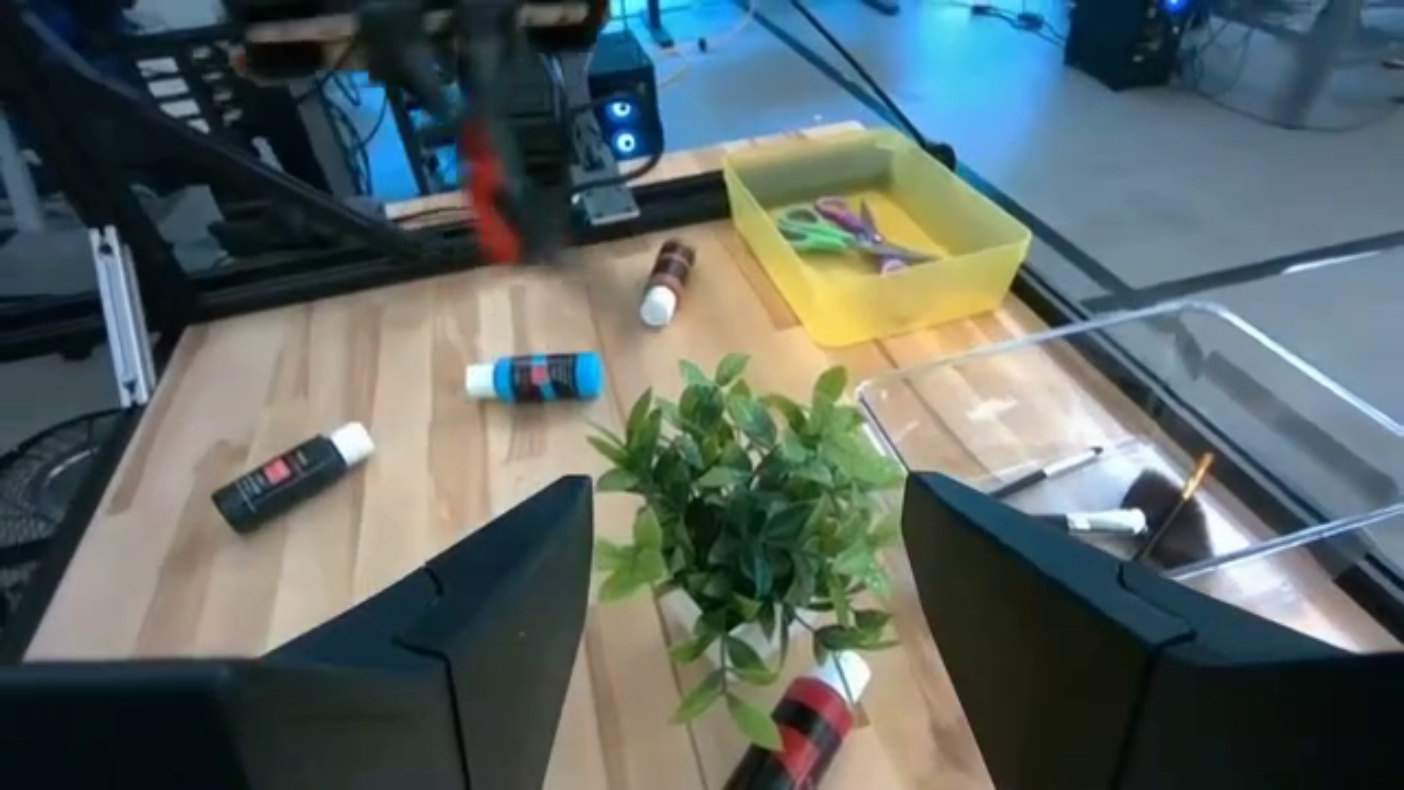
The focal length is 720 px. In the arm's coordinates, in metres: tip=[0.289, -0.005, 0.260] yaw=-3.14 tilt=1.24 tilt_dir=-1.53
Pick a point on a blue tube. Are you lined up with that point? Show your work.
Blue tube: pixel (538, 374)
Spot straight below the gripper: below the image
Error right in the image ≈ -0.158 m
Error up in the image ≈ 0.342 m
Image right, in the arm's axes = (cos(yaw), sin(yaw)) = (cos(-3.14), sin(-3.14)) = (-1.000, -0.002)
Image up, in the arm's axes = (-sin(yaw), cos(yaw)) = (0.002, -1.000)
Move = error right · image right + error up · image up = -0.158 · (-1.000, -0.002) + 0.342 · (0.002, -1.000) = (0.159, -0.342) m
Goal = tip + move = (0.289, -0.005) + (0.159, -0.342) = (0.448, -0.347) m
Distance to move = √(0.159² + (-0.342)²) = 0.377 m
Lined up (within 0.02 m)? 0.377 ≥ 0.02, so no
